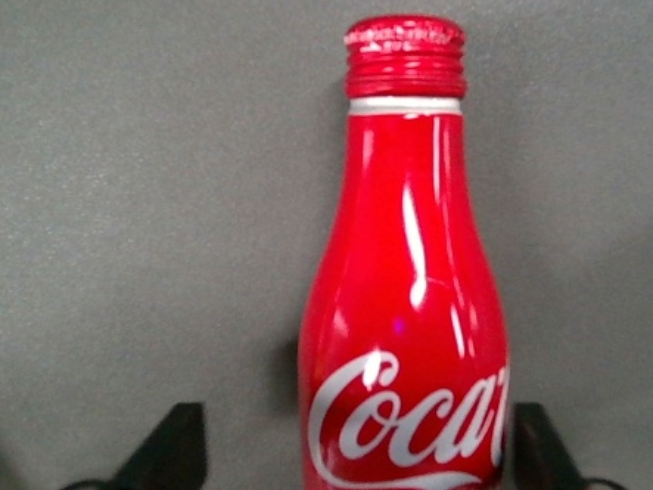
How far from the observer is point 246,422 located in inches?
6.90

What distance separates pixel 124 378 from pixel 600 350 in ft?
0.46

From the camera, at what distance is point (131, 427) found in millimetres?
179

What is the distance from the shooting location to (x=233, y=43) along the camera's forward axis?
157 millimetres

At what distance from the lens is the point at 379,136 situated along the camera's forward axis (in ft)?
0.40

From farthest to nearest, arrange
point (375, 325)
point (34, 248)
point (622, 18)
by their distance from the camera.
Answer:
point (34, 248)
point (622, 18)
point (375, 325)

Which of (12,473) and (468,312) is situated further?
(12,473)

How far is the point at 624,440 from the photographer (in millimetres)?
164

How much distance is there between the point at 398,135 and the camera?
0.393ft

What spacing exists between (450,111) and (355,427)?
0.231ft

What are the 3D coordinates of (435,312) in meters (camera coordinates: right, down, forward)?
(0.023, 0.014, 0.117)

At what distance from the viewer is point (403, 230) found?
11.9cm

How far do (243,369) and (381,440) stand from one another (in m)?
0.07

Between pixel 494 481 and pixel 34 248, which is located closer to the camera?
pixel 494 481

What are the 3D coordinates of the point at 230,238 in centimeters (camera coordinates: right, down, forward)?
(-2.7, -0.2, 16.6)

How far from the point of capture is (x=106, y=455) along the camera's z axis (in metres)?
0.18

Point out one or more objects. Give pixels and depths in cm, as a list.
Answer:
- coke bottle [404, 310]: 11.7 cm

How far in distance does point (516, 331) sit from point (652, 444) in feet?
0.18
